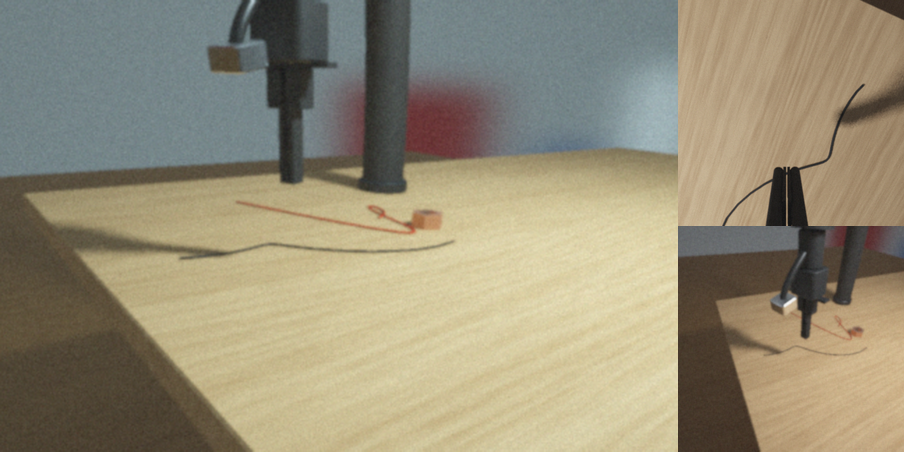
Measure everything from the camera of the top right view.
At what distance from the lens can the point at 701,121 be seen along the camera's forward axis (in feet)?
0.66

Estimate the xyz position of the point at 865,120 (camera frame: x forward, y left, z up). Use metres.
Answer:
(0.200, -0.099, -0.010)

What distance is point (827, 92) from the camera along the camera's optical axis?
19.2 centimetres

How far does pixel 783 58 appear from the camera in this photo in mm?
184

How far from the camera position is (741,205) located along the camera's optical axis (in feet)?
0.74

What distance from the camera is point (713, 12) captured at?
174 millimetres

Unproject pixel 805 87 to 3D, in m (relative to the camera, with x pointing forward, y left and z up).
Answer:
(0.191, -0.019, 0.032)

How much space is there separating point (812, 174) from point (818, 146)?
4.2 centimetres

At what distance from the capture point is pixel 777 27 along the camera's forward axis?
0.581ft

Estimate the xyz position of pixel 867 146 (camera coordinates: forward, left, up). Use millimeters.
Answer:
(208, -106, -46)

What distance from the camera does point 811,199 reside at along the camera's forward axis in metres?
0.22

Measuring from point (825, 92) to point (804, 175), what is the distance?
0.397 feet

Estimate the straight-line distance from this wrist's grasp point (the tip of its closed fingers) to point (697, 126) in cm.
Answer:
14.8

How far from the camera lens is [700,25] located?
17.7 centimetres

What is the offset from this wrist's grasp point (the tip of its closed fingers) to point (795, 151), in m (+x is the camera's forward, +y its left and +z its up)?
(0.088, -0.010, -0.002)

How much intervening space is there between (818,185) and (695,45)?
242 mm

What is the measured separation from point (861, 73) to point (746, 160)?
190 millimetres

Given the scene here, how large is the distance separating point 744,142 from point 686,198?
0.12 meters

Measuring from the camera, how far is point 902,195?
0.22 meters

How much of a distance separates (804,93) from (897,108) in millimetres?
124
